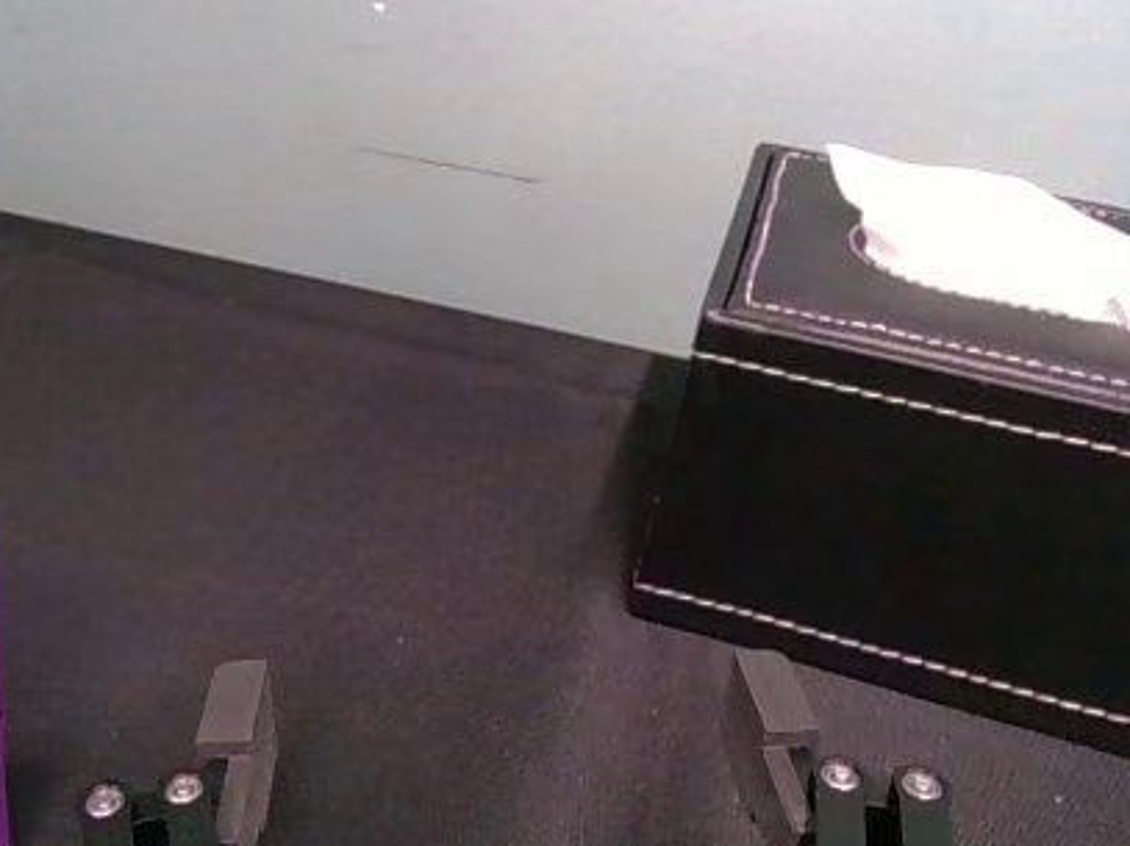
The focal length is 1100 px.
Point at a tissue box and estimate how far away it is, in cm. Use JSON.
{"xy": [1020, 514], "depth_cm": 24.9}
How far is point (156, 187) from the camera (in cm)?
77.3
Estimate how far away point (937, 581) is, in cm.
26.6
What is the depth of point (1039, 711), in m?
0.276
